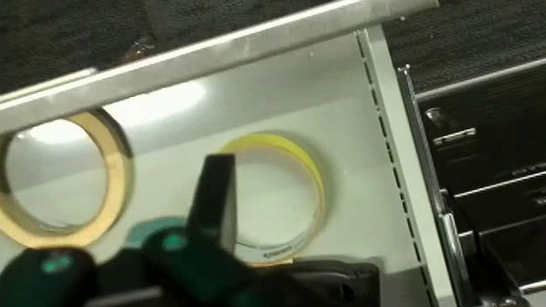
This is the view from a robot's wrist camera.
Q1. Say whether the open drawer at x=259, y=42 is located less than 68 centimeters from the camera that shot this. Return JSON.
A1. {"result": true}

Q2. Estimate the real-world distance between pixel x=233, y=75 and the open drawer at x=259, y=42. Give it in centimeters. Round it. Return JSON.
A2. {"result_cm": 6}

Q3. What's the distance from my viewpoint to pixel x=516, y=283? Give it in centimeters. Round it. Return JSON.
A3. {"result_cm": 35}

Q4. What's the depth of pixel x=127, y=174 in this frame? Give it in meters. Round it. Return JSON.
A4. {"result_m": 0.42}

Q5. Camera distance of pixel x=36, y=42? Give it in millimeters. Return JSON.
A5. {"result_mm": 1214}

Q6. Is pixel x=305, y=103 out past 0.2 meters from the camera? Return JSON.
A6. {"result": true}

